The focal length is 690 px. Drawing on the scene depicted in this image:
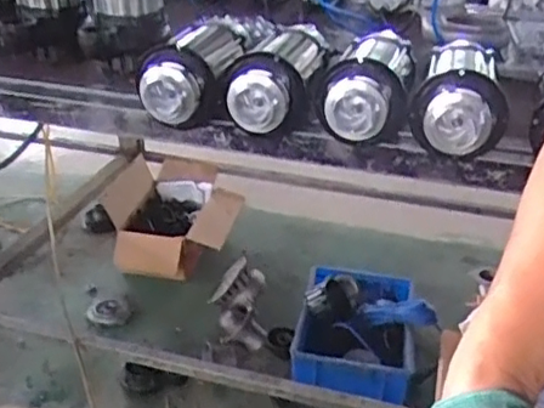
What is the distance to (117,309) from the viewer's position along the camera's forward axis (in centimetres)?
206.6

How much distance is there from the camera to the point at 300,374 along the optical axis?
1.635 meters

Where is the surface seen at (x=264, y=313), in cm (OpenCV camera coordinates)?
(-2.2, 30.2, 188.8)

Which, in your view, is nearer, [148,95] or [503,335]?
[503,335]

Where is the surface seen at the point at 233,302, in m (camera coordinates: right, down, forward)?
(-0.107, 0.276, 1.919)

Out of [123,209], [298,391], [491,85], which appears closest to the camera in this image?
[491,85]

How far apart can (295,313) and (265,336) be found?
13.7 cm

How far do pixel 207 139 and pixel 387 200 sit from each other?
1.518 m

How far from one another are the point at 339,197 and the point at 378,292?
2.448ft

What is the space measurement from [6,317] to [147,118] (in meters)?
0.886

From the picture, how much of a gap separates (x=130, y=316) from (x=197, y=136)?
3.270 feet

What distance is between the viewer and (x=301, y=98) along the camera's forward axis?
3.741 ft

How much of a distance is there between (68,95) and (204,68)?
10.74 inches

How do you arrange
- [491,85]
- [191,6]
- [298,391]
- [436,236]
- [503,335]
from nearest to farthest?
[503,335] < [491,85] < [298,391] < [191,6] < [436,236]

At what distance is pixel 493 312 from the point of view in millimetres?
403

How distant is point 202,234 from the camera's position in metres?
2.221

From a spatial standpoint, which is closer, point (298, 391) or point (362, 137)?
point (362, 137)

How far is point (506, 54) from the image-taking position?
1.496 m

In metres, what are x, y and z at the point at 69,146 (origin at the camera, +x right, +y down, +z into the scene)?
(-0.822, -0.234, 2.809)

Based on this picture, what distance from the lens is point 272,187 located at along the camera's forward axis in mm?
2540

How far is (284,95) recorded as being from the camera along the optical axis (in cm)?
109.6

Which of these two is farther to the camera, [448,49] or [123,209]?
[123,209]

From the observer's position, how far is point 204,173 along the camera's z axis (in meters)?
2.580
